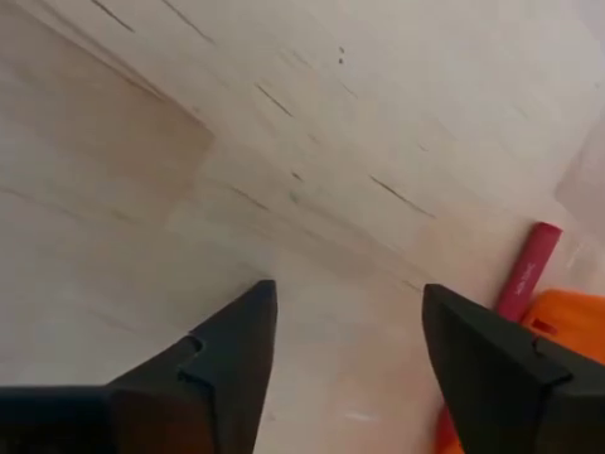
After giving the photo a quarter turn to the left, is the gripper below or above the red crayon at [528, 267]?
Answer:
Below.
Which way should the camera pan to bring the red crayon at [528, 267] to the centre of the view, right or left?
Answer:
Right.
